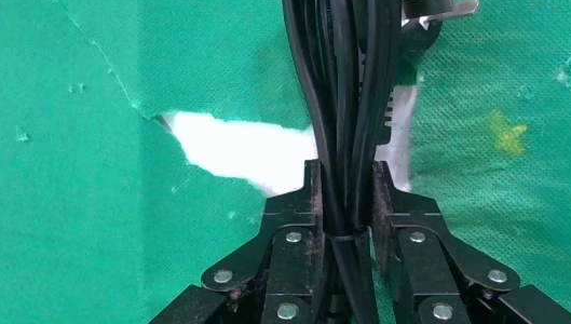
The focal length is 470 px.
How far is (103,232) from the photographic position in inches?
11.18

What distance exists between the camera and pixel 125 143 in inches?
10.68

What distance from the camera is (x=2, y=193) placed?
0.303 meters

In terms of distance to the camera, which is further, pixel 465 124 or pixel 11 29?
pixel 11 29

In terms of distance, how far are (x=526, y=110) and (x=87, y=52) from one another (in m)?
0.232

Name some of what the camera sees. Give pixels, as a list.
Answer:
- thick black looped power cord [341, 70]

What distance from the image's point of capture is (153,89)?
0.262 m

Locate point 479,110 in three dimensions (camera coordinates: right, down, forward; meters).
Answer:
(0.091, -0.024, 0.213)

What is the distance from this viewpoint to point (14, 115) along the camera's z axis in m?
0.293

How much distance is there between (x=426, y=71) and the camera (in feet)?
0.720

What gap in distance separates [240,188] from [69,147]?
0.108m

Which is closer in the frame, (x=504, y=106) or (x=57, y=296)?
(x=504, y=106)

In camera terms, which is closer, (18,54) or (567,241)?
(567,241)

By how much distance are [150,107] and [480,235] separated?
0.610ft

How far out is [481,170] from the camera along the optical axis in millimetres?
218

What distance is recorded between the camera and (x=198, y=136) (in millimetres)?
259

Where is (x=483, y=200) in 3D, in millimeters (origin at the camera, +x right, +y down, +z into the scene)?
(95, 18, 219)

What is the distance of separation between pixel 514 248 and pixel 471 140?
0.057m
